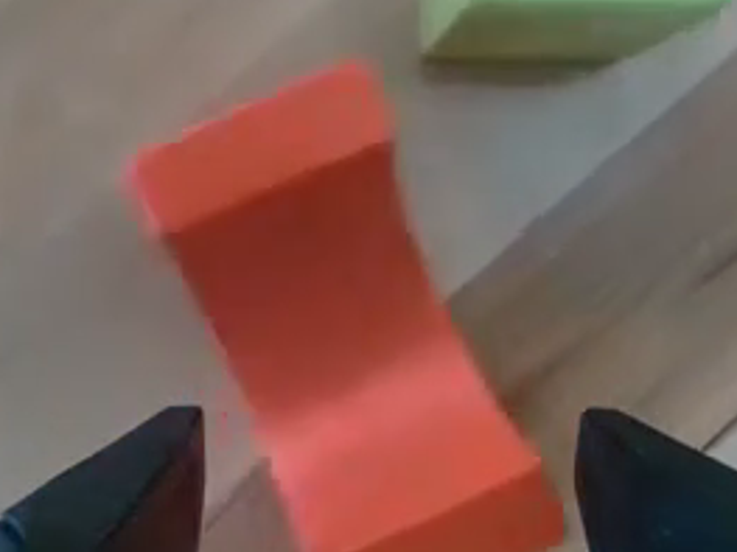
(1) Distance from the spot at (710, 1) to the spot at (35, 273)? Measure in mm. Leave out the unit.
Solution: 93
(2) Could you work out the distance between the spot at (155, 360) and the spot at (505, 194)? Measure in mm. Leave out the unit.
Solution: 56
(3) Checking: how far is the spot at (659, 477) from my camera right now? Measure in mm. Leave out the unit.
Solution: 88
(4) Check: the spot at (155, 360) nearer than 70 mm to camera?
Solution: No
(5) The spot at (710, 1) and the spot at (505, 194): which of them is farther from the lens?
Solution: spot at (505, 194)
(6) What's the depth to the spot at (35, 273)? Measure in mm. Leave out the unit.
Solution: 125
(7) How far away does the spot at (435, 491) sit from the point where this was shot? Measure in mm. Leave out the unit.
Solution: 110
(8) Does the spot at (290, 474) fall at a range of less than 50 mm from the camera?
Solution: No
